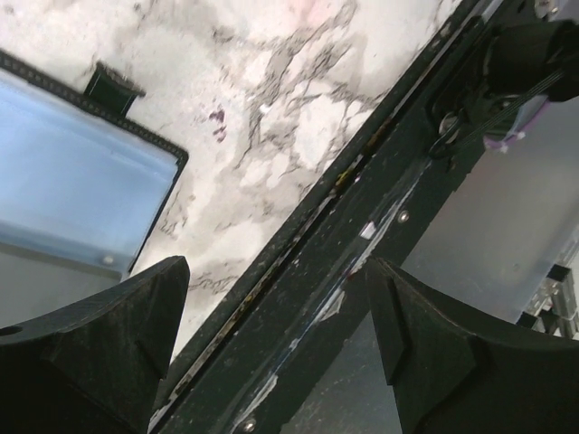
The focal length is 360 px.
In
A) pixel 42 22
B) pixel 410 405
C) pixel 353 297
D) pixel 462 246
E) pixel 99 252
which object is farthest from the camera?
pixel 462 246

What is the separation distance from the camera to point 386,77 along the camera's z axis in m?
0.291

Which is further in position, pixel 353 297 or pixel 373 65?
pixel 353 297

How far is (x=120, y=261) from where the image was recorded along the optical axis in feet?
0.674

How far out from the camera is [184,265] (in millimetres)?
146

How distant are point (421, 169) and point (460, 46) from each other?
0.118 meters

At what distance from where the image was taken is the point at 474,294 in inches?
19.60

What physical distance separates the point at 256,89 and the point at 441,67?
0.631 feet

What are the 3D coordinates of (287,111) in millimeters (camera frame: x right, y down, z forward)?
(-4, -77, 248)

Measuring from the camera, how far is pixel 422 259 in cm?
39.5

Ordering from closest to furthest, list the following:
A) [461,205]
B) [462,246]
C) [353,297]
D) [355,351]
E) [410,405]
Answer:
[410,405], [353,297], [355,351], [461,205], [462,246]

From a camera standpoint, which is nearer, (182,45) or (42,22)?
(42,22)

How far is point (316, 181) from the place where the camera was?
28.2 centimetres

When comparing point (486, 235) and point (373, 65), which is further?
point (486, 235)

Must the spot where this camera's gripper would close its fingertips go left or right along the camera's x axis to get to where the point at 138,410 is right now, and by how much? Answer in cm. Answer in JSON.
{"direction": "left", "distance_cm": 3.8}

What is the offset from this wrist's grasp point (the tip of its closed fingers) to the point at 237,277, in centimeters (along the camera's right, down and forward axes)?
(-3.4, 2.3, 11.7)

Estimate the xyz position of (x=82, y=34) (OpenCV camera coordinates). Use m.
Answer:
(-0.103, -0.091, 0.172)

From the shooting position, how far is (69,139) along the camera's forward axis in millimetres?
174

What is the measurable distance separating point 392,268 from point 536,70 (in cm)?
28.8

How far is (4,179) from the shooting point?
164 millimetres

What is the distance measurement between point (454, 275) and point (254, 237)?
0.997 feet

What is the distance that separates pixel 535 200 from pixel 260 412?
485mm

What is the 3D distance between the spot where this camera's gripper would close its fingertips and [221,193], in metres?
0.105

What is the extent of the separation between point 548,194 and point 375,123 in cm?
40.9

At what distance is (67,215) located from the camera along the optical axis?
0.182 meters

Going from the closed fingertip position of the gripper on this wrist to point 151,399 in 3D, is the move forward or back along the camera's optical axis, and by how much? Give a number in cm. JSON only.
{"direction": "back", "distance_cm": 3.6}

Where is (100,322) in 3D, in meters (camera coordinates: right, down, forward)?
(-0.045, 0.024, 0.083)
